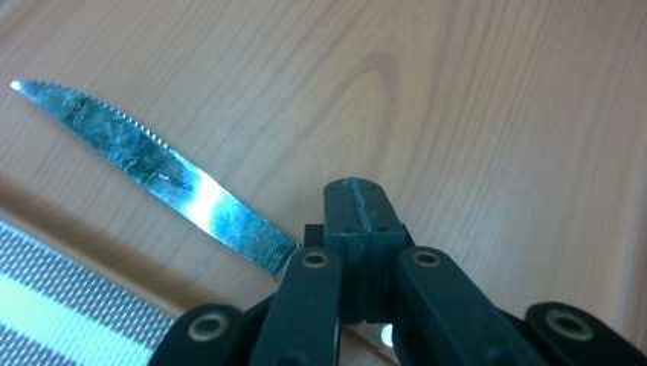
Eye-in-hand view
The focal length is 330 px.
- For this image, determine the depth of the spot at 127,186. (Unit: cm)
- Depth: 11.3 cm.
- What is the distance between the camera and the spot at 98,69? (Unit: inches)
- About 4.9 in from the camera.
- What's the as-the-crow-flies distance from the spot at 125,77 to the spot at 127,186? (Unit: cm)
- About 4.4 cm apart.
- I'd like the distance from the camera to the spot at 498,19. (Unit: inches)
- Roughly 6.0 in.
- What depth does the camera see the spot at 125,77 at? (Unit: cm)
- Somewhere near 12.5 cm.
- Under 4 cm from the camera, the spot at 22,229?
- nope
